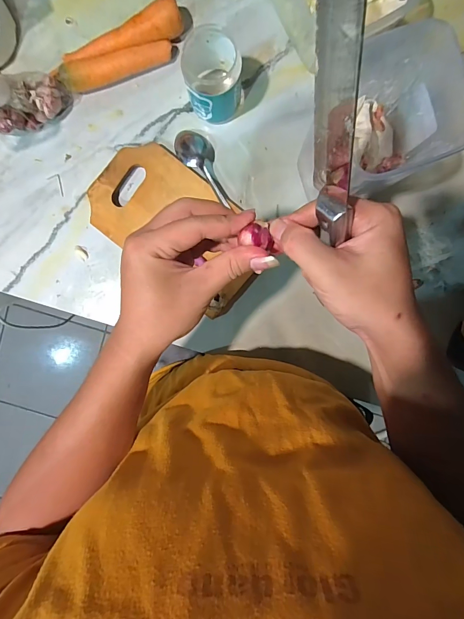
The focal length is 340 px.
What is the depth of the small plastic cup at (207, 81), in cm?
40.5
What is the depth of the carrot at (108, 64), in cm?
42.6
